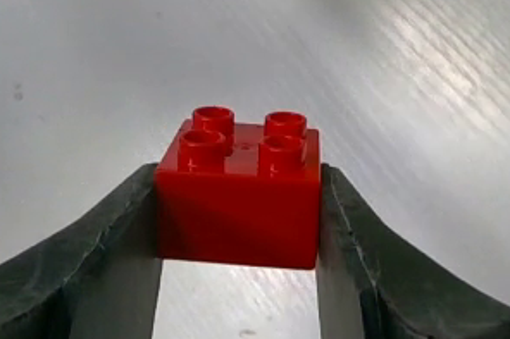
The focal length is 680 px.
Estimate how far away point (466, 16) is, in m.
0.271
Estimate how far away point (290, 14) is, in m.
0.296
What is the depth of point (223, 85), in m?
0.300
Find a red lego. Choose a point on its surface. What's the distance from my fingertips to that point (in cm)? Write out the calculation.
Where the fingertips would meet: at (239, 182), depth ≈ 14.9 cm
Red lego: at (240, 186), depth ≈ 13.0 cm
Ahead = object depth - fingertip depth = 13.0 - 14.9 = -1.9 cm
Right of the fingertips ≈ 0.1 cm
Down from the fingertips ≈ -0.1 cm
Total distance = sqrt(ahead^2 + right^2 + down^2) = sqrt((-1.9)^2 + 0.1^2 + (-0.1)^2) = 1.9 cm
